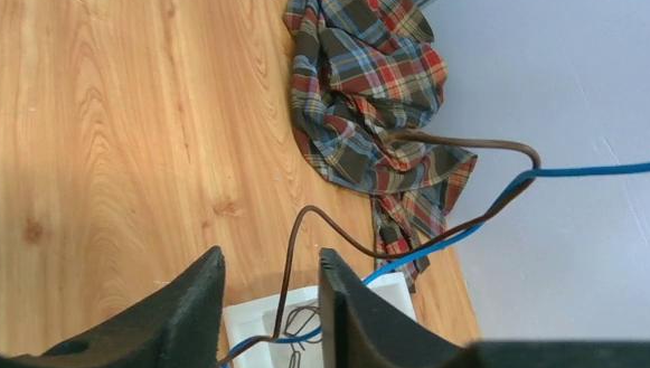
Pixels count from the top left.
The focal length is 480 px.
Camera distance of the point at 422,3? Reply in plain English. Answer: About 80.5 cm from the camera.
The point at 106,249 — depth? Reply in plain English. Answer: Close to 34.4 cm.
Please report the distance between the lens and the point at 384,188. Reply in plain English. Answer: Somewhere near 61.2 cm.
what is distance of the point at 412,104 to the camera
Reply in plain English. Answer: I'd say 68.5 cm.
